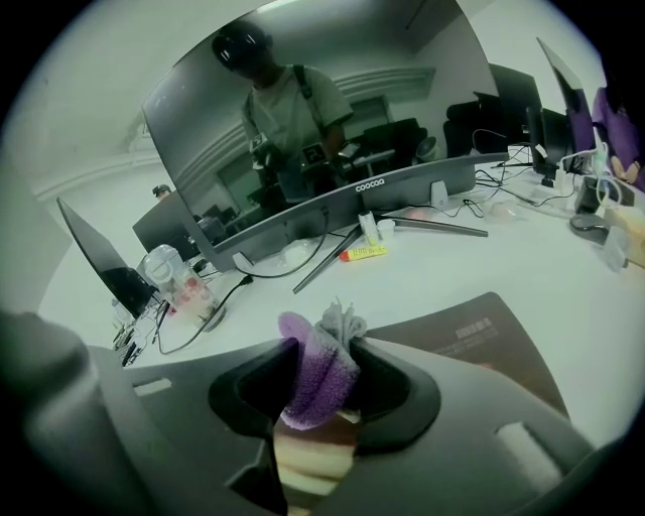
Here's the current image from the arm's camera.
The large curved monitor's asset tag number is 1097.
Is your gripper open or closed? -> Closed around a cloth
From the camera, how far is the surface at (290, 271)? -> 30.4cm.
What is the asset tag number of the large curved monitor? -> 1097
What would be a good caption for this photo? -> A gripper holds a small bundle of fabric above a white desk with a large monitor on it.
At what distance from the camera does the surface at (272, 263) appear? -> 38.6cm.
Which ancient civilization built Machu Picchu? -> Machu Picchu was built by the Inca in the fifteenth century.
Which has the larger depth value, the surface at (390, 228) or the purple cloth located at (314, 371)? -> The surface at (390, 228).
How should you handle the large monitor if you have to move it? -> Support it by its stand and frame, avoid pressing on the screen, and watch out for the attached cables.
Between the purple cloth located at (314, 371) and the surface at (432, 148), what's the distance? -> 30.6cm.
